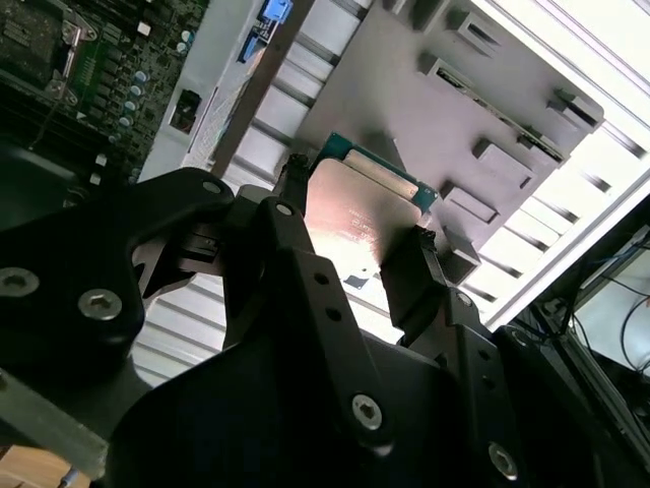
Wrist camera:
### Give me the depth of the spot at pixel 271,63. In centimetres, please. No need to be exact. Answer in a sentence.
The z-distance from the camera to the spot at pixel 271,63 is 32 centimetres.

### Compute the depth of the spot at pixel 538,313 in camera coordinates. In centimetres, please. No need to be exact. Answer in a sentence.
From where the picture was taken, the spot at pixel 538,313 is about 126 centimetres away.

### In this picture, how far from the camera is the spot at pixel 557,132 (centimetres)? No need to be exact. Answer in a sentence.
The spot at pixel 557,132 is at a depth of 35 centimetres.

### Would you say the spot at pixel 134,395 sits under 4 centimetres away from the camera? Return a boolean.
False

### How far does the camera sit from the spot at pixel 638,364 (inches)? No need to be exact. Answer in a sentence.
Seen from the camera, the spot at pixel 638,364 lies at a depth of 59 inches.

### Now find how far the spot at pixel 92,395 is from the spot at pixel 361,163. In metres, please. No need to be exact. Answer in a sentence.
Taking depth into account, the spot at pixel 361,163 and the spot at pixel 92,395 are 0.10 metres apart.

